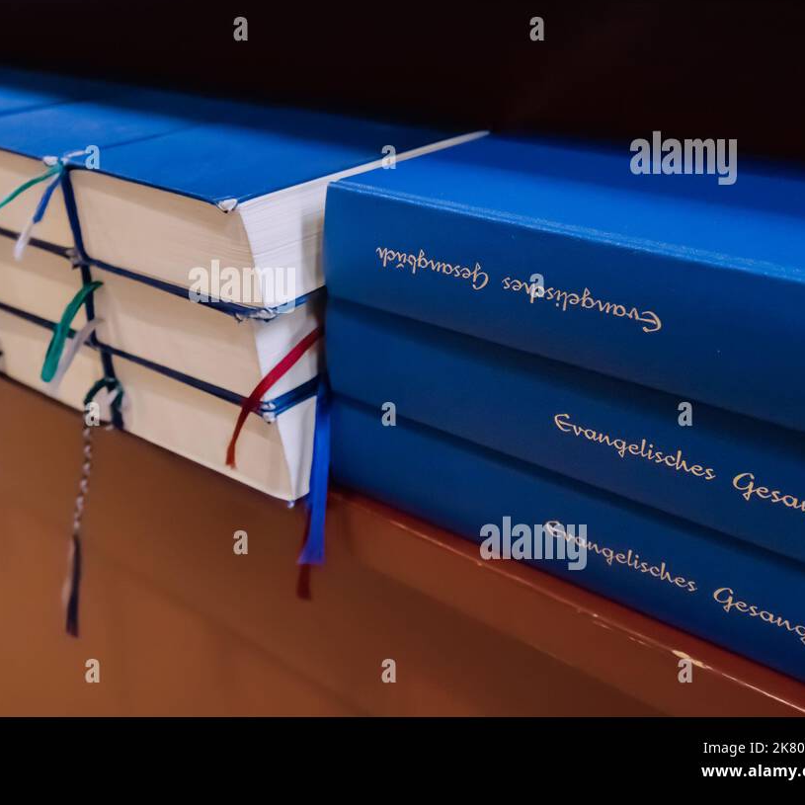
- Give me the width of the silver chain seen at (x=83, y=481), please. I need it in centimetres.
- about 0.4cm
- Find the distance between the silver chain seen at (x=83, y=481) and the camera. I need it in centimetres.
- about 60.9cm
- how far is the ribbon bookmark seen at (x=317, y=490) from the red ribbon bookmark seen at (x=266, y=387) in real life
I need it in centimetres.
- about 4.9cm
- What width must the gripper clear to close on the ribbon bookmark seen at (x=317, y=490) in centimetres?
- about 0.6cm
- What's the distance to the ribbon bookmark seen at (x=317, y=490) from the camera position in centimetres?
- about 52.6cm
